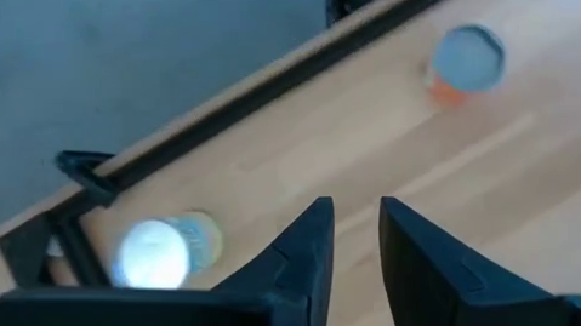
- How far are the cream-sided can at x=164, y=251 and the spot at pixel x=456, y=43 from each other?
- approx. 315 mm
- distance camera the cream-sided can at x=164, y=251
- approx. 333 mm
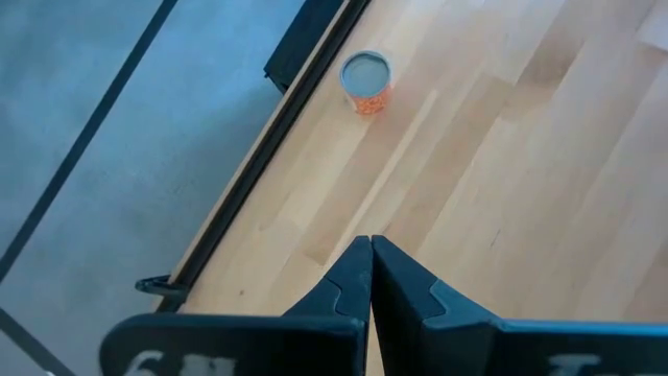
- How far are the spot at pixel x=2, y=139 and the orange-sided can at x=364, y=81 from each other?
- approx. 2118 mm
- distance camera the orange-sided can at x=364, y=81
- approx. 431 mm
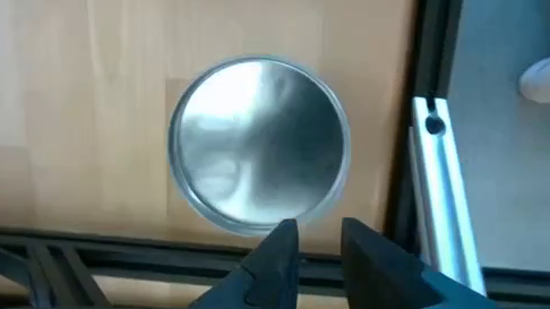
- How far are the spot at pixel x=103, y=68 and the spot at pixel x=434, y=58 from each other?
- approx. 197 mm
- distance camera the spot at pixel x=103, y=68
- approx. 229 mm
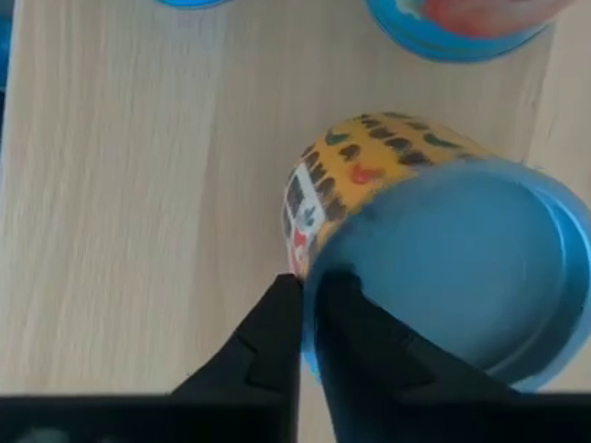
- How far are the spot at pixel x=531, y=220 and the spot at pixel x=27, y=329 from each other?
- approx. 180 mm
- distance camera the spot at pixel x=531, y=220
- approx. 106 mm
